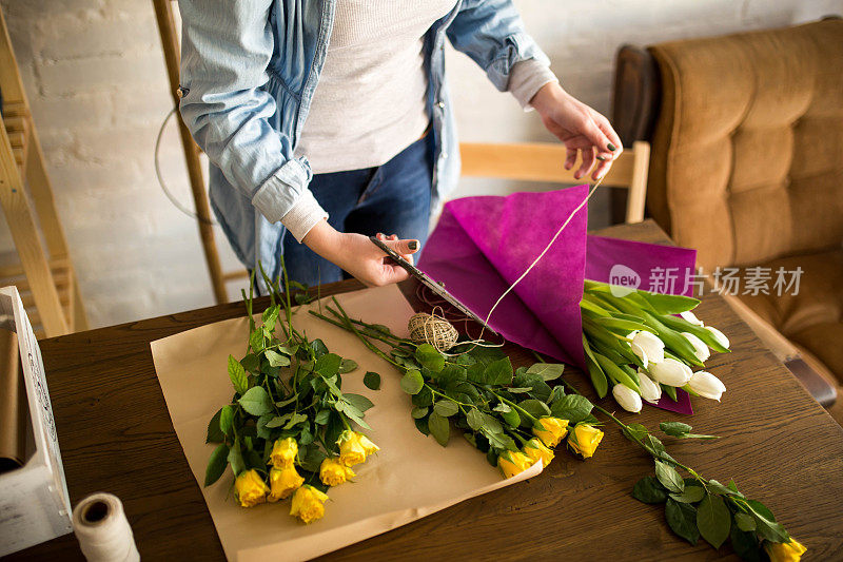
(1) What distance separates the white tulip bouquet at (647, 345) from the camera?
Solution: 120.2 centimetres
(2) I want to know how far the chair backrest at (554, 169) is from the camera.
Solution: 187.3 centimetres
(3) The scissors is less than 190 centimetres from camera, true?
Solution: yes
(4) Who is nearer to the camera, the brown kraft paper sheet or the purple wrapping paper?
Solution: the brown kraft paper sheet
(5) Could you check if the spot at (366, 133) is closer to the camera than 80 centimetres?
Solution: no
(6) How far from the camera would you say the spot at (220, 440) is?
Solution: 111.8 centimetres
